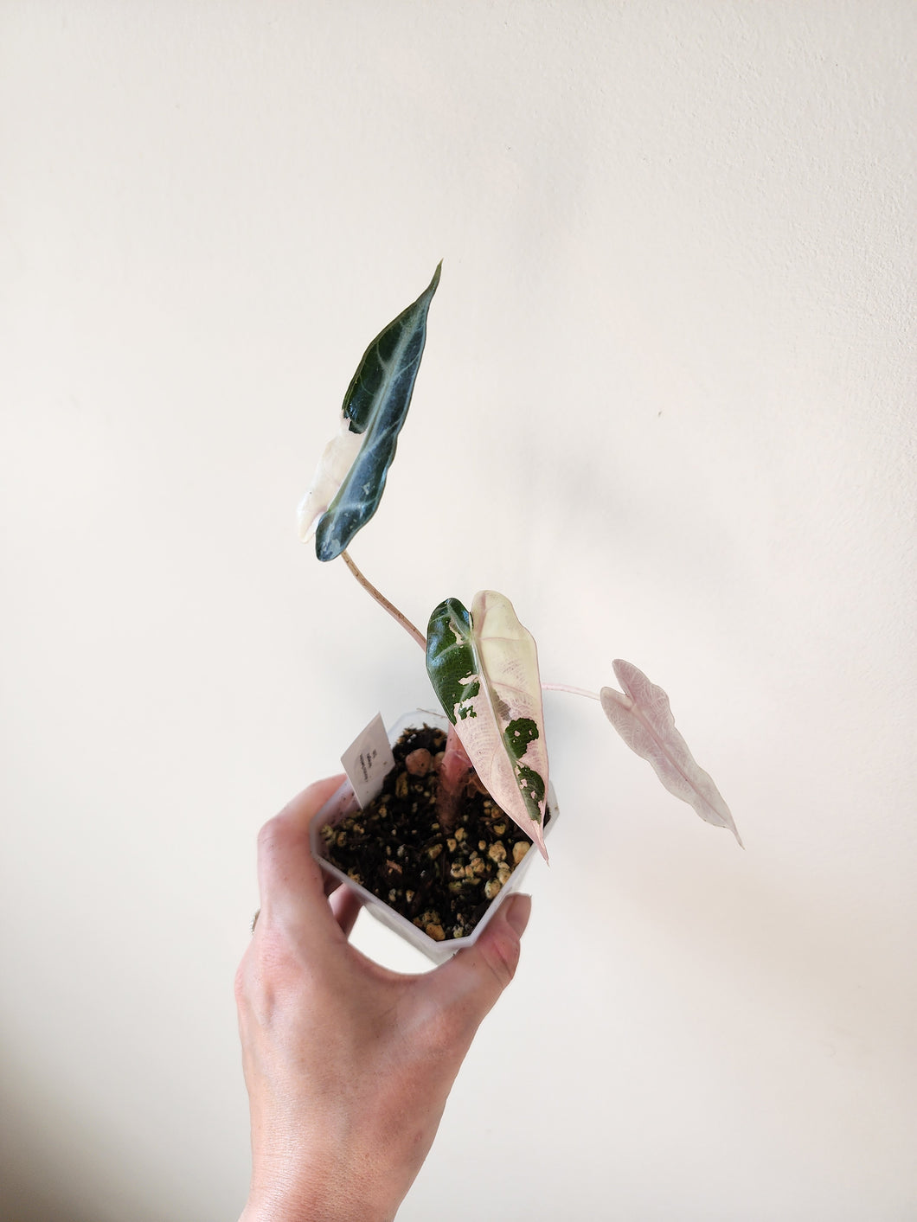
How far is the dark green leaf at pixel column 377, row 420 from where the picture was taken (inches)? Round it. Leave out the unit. 10
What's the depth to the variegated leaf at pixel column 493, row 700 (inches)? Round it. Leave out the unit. 10
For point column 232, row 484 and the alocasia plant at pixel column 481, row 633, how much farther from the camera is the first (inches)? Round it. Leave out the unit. 5
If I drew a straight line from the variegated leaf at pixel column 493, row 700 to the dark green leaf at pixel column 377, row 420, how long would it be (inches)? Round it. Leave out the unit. 4
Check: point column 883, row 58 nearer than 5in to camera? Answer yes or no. No
